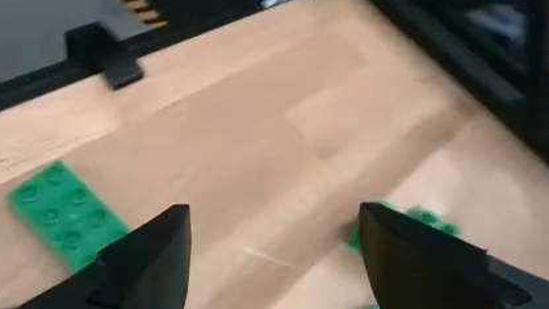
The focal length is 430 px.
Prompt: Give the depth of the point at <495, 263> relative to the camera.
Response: 7.7 centimetres

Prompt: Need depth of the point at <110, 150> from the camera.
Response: 24.6 centimetres

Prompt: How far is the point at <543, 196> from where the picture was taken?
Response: 37.1 centimetres

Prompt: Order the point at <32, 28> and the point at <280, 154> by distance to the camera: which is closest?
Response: the point at <280, 154>

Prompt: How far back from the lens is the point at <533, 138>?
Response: 38.6 centimetres

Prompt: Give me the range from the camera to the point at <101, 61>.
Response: 27.1 centimetres

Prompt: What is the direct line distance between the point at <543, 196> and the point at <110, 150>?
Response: 34.5 centimetres

